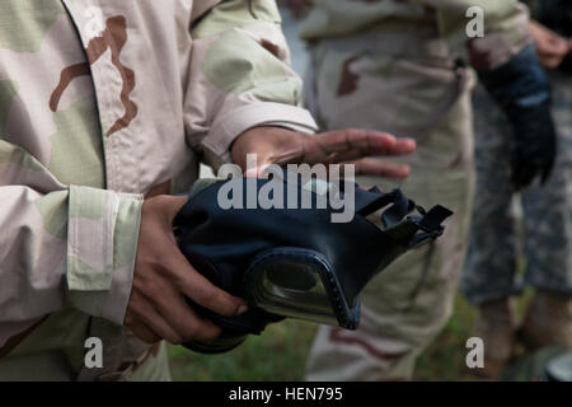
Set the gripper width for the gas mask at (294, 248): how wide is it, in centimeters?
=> 16 cm.
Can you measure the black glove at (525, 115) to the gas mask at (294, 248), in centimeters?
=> 102 cm.
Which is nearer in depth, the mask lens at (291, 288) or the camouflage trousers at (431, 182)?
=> The mask lens.
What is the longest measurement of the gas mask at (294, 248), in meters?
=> 0.28 m.
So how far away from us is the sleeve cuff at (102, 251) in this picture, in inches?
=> 46 in.
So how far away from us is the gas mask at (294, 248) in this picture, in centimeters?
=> 116 cm.
